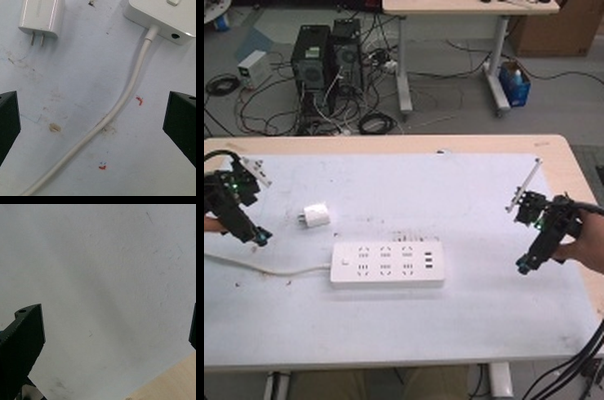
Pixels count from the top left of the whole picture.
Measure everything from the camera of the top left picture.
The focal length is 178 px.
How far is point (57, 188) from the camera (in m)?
0.234
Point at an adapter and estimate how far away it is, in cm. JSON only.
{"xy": [40, 18], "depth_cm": 20.3}
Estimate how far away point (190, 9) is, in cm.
18.5
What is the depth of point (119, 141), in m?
0.225
